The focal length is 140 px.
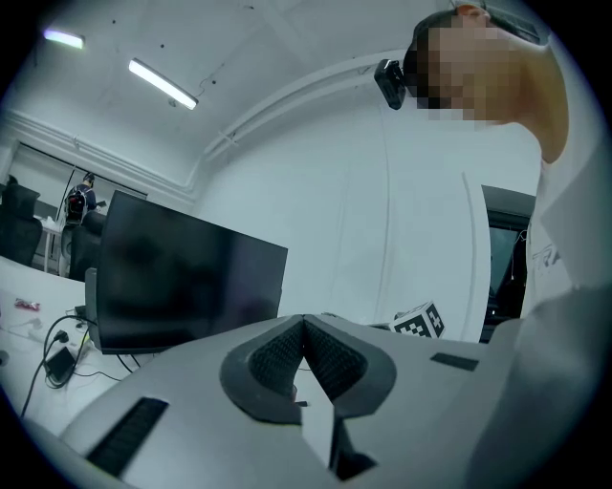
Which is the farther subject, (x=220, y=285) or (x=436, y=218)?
(x=436, y=218)

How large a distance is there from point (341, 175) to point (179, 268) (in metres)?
1.143

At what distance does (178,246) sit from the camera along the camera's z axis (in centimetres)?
29.2

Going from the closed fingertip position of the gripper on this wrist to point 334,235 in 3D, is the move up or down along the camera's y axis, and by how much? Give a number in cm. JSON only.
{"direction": "up", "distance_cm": 12.0}

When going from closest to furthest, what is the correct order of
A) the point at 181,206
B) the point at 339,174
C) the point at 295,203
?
the point at 339,174
the point at 295,203
the point at 181,206

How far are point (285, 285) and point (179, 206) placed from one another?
3.111 meters

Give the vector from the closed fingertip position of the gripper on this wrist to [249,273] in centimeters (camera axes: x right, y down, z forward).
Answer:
(-20.0, 4.8, 37.6)

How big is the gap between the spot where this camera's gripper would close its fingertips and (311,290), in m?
0.909

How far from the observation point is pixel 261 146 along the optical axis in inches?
74.49

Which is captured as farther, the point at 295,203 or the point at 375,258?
the point at 295,203

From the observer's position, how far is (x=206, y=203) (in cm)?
255.3

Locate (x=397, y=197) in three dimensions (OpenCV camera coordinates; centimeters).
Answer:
(59.0, -30.3, 79.3)

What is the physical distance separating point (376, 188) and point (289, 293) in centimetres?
98.3

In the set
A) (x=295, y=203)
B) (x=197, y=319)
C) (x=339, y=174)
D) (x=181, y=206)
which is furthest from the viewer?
(x=181, y=206)

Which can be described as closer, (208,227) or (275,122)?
(208,227)

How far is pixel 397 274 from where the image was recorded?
0.712 meters

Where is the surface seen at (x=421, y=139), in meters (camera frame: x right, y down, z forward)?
(0.867, -0.779, 0.746)

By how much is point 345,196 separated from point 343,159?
1.178ft

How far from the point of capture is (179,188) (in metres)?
2.130

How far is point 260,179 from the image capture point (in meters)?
1.651

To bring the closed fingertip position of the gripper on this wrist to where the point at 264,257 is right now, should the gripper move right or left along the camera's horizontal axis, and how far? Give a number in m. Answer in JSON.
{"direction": "left", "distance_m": 0.158}

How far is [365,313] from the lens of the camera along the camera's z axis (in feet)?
2.473

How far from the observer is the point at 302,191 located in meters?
1.226

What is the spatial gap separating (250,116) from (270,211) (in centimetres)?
136.6

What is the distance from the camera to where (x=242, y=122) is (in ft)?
5.021

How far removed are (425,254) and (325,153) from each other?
114.5cm

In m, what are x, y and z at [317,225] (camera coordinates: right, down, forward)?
(0.106, -0.144, 1.064)
